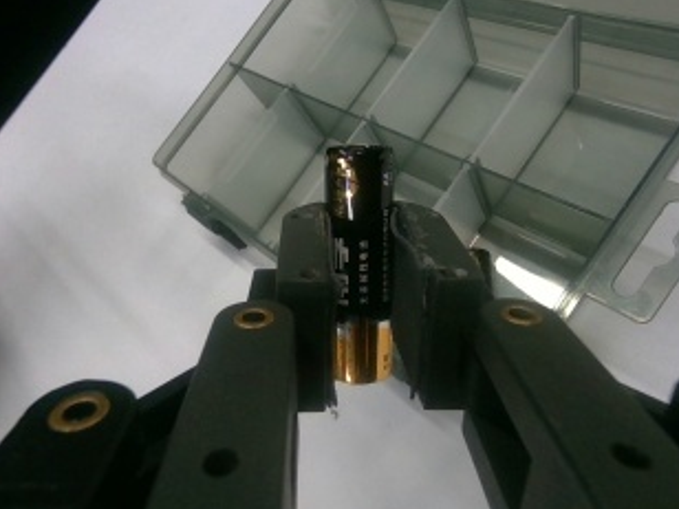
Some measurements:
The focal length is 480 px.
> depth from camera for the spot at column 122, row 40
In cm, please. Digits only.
38.2
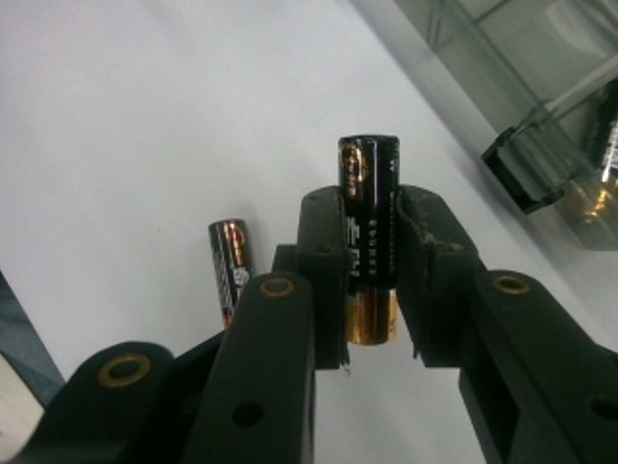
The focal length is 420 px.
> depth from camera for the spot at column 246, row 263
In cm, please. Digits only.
15.7
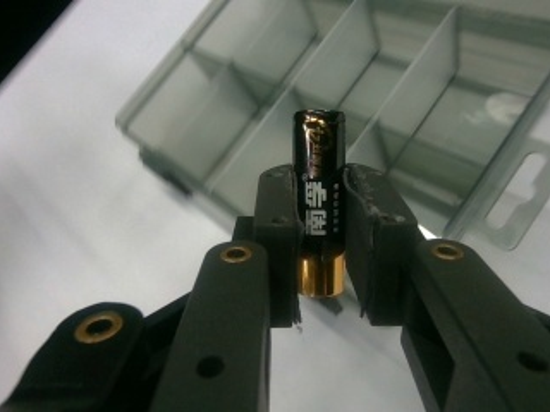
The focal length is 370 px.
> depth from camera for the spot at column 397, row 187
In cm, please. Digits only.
17.8
